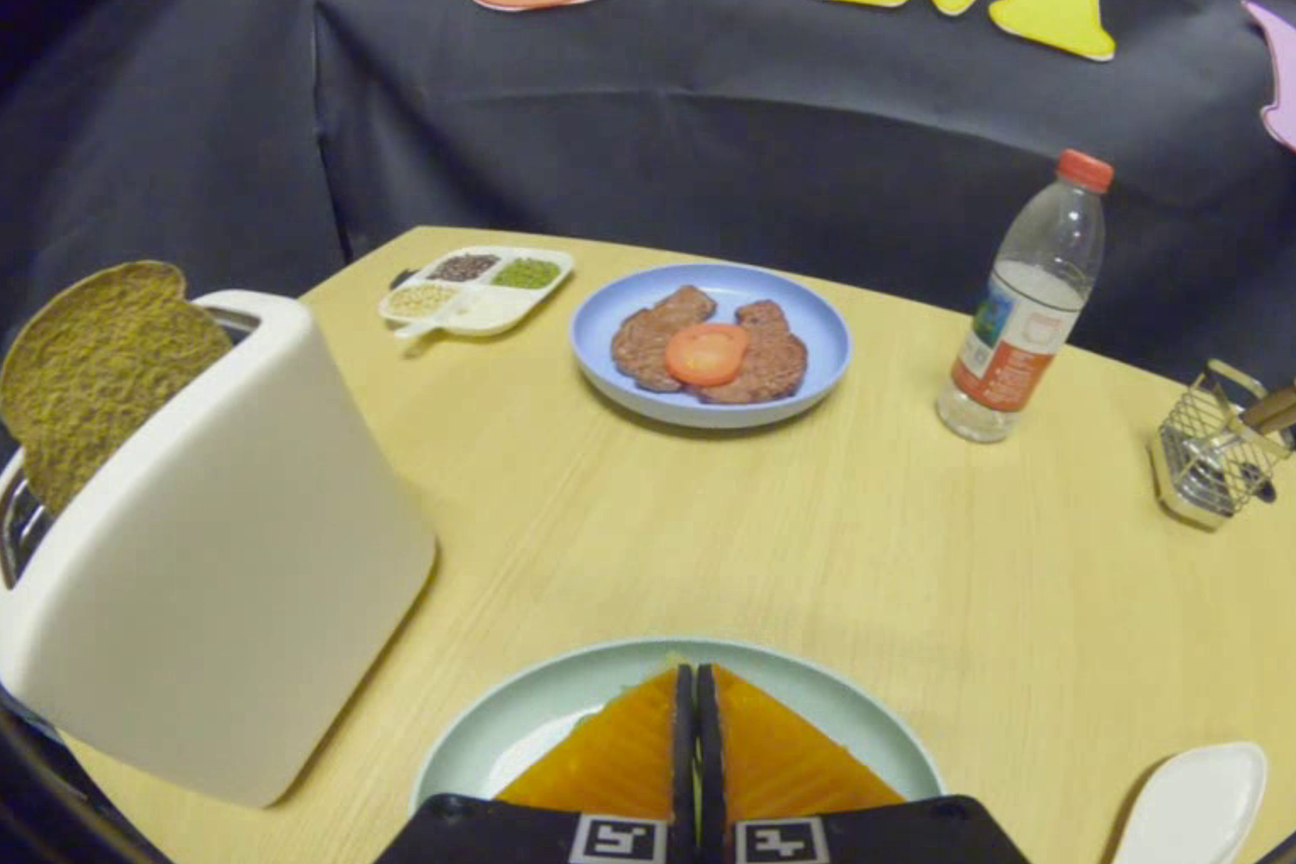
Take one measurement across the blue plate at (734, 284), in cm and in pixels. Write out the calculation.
Actual size ≈ 20.7 cm
Opposite edges: (573, 346), (850, 346)
Apparent size = 850 − 573 = 277 px
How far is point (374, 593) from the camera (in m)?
0.192
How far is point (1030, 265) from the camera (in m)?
0.267
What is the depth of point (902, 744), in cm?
17.2
